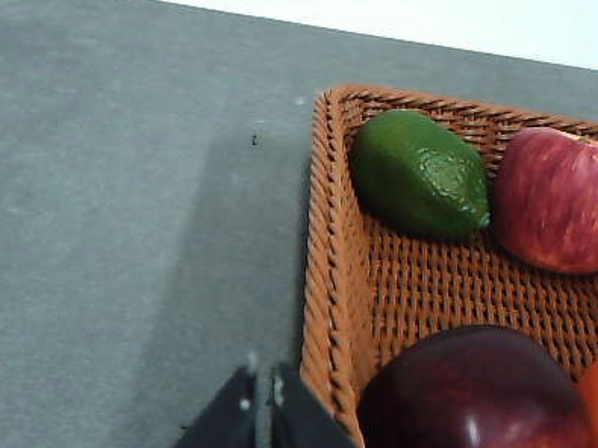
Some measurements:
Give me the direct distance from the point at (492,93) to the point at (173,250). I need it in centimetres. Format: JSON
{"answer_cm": 38.8}

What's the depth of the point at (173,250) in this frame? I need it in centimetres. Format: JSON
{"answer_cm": 35.1}

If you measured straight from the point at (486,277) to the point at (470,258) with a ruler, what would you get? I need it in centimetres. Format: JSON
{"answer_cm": 1.7}

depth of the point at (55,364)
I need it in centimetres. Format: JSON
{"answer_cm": 27.5}

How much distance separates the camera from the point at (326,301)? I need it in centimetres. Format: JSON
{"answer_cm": 23.2}

